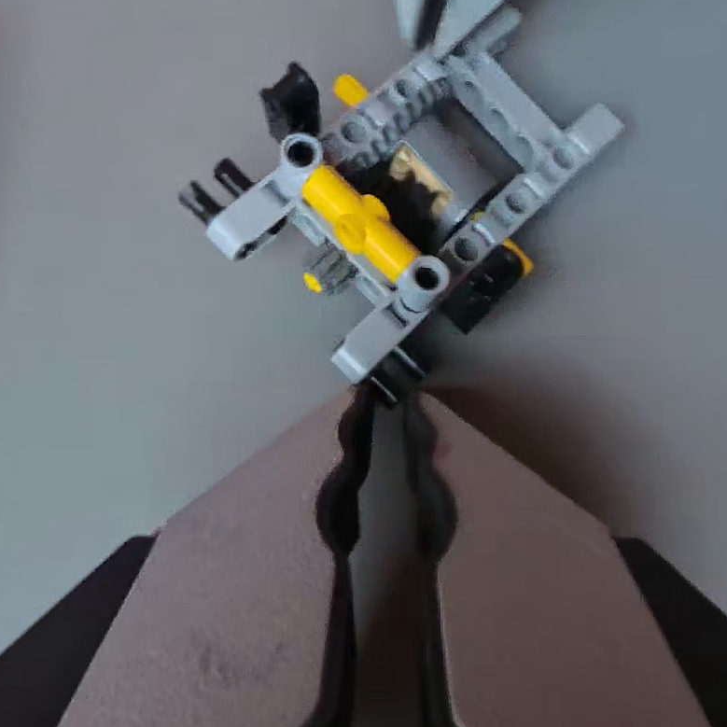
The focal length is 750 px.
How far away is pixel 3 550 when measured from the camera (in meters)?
0.146

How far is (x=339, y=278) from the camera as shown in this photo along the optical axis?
15.9 centimetres

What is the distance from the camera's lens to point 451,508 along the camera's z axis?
0.098 meters

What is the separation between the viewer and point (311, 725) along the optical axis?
0.067 m

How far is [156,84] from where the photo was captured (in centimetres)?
18.6

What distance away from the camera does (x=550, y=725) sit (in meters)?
0.067

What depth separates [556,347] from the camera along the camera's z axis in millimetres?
160

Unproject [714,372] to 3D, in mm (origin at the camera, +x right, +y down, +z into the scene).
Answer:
(75, 4, 157)

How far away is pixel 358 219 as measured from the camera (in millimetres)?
142

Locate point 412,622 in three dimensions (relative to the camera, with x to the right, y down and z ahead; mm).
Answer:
(10, 52, 139)

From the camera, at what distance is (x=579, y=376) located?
0.157 metres
